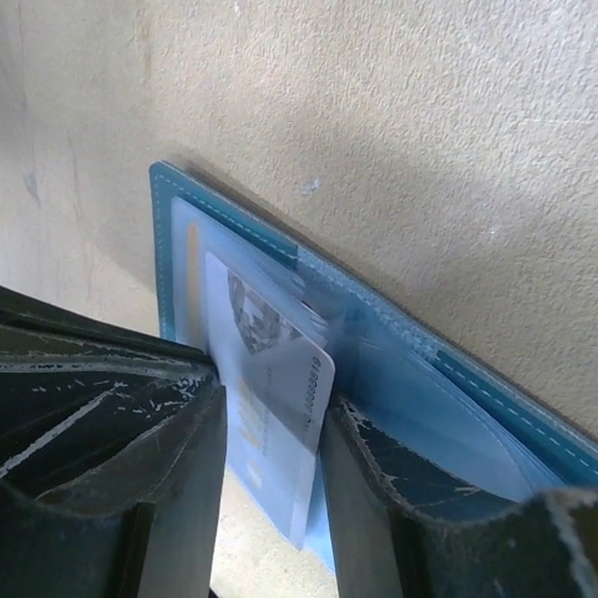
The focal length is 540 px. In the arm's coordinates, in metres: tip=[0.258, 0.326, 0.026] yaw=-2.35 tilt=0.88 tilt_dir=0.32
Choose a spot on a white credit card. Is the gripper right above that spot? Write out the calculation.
White credit card: at (273, 364)
Spot straight below the gripper: (279, 397)
Error right in the picture: about -0.001 m
Error up in the picture: about 0.010 m
Picture right, in the arm's axes = (cos(yaw), sin(yaw)) = (cos(-2.35), sin(-2.35)) = (-0.703, -0.711)
Picture up, in the arm's axes = (-sin(yaw), cos(yaw)) = (0.711, -0.703)
Move = error right * picture right + error up * picture up = -0.001 * (-0.703, -0.711) + 0.010 * (0.711, -0.703) = (0.008, -0.006) m
Goal = tip + move = (0.258, 0.326) + (0.008, -0.006) = (0.266, 0.320) m
Distance to move = sqrt(0.008^2 + (-0.006)^2) = 0.010 m
Lined up (within 0.02 m)? 0.010 < 0.02, so yes
